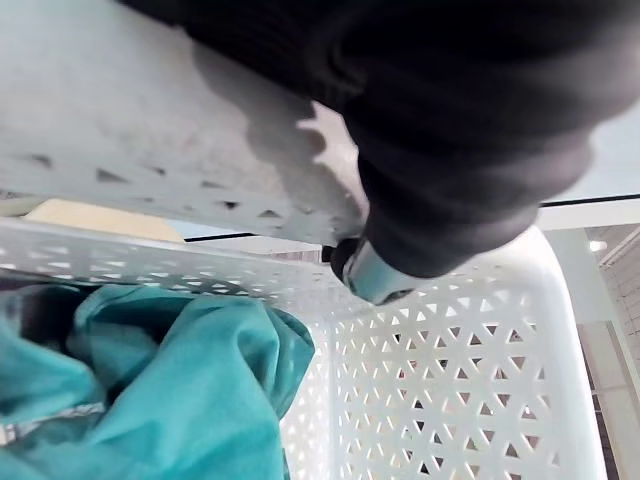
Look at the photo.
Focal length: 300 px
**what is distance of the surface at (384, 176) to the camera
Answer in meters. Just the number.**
0.061

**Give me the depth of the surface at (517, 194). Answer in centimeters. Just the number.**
5.6

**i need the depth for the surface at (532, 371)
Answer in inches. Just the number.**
5.1

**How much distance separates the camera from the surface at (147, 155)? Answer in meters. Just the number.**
0.065

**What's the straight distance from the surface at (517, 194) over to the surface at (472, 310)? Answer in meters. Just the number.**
0.108

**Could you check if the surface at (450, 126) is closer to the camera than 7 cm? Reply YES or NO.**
YES

